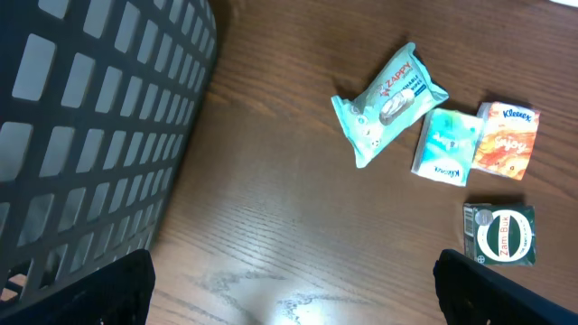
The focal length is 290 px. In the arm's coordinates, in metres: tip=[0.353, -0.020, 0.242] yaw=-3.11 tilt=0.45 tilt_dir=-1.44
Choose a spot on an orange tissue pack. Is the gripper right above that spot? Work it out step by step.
Orange tissue pack: at (510, 130)
Where the gripper would land: (300, 190)
Error right in the image ≈ 0.215 m
Error up in the image ≈ 0.068 m
Image right, in the arm's axes = (cos(yaw), sin(yaw)) = (cos(-3.11), sin(-3.11)) = (-1.000, -0.032)
Image up, in the arm's axes = (-sin(yaw), cos(yaw)) = (0.032, -1.000)
Move = error right * image right + error up * image up = 0.215 * (-1.000, -0.032) + 0.068 * (0.032, -1.000) = (-0.213, -0.075) m
Goal = tip + move = (0.353, -0.020) + (-0.213, -0.075) = (0.140, -0.095) m
Length of the move = sqrt((-0.213)^2 + (-0.075)^2) = 0.226 m
Lined up (within 0.02 m)? 0.226 >= 0.02, so no
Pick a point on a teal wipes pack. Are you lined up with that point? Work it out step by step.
Teal wipes pack: at (402, 95)
Where the gripper would land: (300, 190)
Error right in the image ≈ 0.102 m
Error up in the image ≈ 0.102 m
Image right, in the arm's axes = (cos(yaw), sin(yaw)) = (cos(-3.11), sin(-3.11)) = (-1.000, -0.032)
Image up, in the arm's axes = (-sin(yaw), cos(yaw)) = (0.032, -1.000)
Move = error right * image right + error up * image up = 0.102 * (-1.000, -0.032) + 0.102 * (0.032, -1.000) = (-0.099, -0.105) m
Goal = tip + move = (0.353, -0.020) + (-0.099, -0.105) = (0.254, -0.125) m
Length of the move = sqrt((-0.099)^2 + (-0.105)^2) = 0.144 m
Lined up (within 0.02 m)? 0.144 >= 0.02, so no
